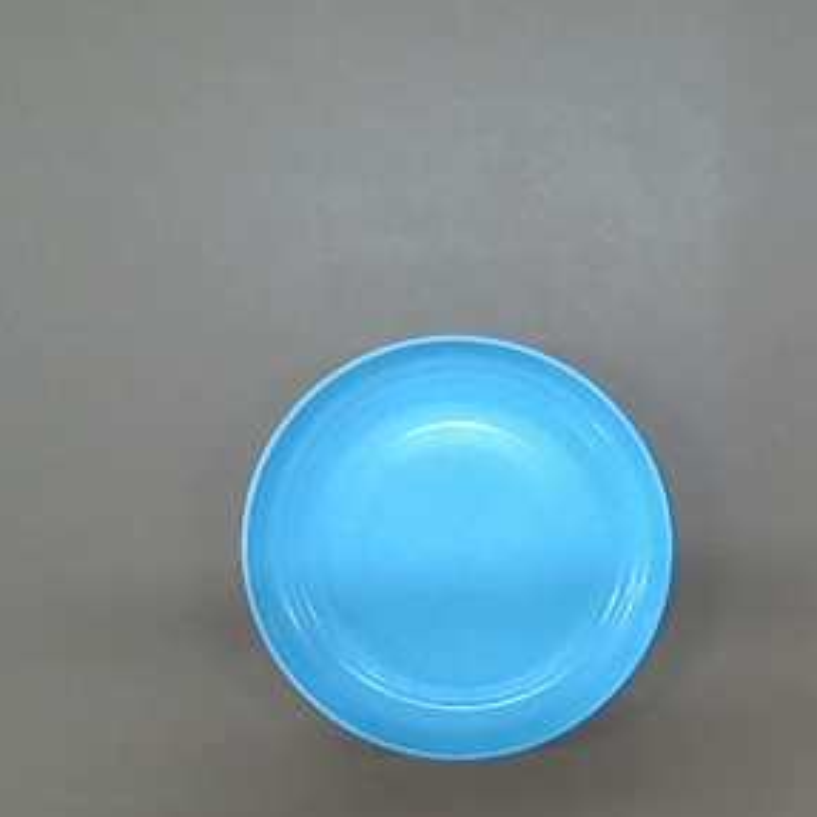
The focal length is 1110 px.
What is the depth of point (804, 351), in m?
0.514
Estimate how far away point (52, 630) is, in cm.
53.3
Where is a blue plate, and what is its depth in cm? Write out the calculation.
Pixel: (456, 539)
Opposite edges: (243, 547), (670, 547)
Span in pixels = 670 - 243 = 427 px
True span: about 19.5 cm
Distance = focal length * true span / span in pixels = 1110 * 19.5 / 427 = 50.7 cm
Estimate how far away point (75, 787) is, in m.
0.546
